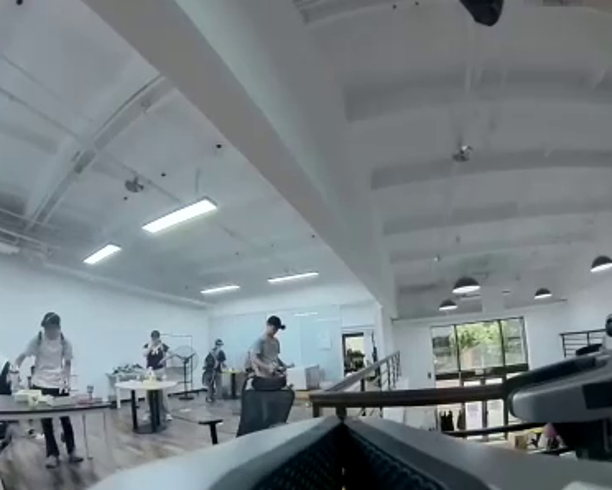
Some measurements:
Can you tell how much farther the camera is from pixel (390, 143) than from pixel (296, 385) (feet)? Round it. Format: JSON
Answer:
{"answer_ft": 2}
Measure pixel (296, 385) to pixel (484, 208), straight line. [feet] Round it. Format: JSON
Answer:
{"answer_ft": 16}
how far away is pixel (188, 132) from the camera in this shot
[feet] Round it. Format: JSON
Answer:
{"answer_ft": 10}
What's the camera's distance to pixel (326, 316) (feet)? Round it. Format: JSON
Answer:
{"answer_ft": 20}
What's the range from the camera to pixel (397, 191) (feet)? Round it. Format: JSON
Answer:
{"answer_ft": 14}
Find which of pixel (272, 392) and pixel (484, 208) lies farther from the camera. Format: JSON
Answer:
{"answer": "pixel (484, 208)"}
